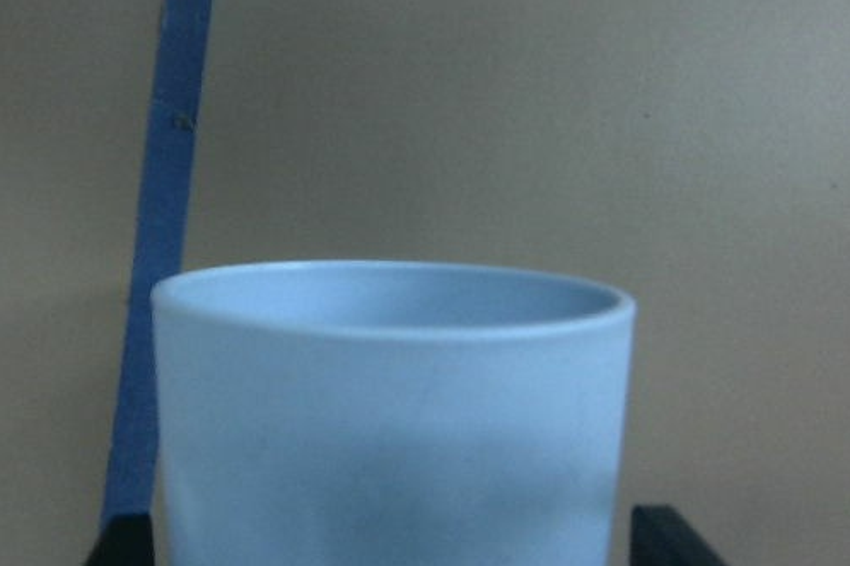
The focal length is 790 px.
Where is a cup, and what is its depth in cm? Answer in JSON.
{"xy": [390, 433], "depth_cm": 13.0}
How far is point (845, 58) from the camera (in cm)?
19.2
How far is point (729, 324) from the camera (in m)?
0.190
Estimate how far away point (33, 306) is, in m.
0.162
